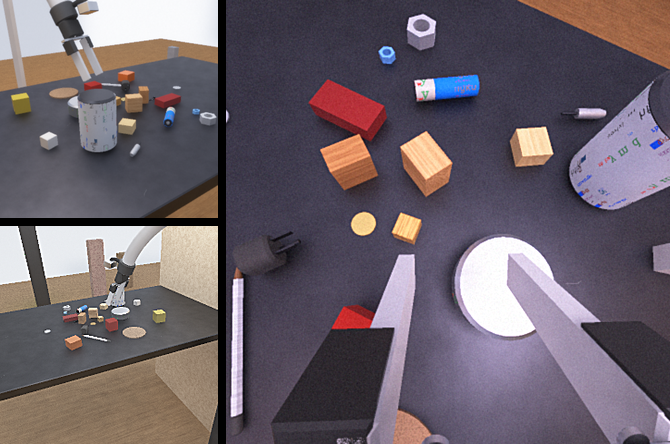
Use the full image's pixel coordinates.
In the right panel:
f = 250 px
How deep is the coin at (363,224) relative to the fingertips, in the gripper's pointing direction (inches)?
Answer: Approximately 3.8 inches.
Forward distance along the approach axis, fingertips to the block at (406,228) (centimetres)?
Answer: Approximately 7.7 centimetres.
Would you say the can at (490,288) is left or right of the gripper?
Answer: Right.
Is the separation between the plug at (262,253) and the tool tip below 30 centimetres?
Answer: Yes.
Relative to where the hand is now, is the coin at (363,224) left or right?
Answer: Left.
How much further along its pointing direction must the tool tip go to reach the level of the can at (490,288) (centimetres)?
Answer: Approximately 4.1 centimetres.
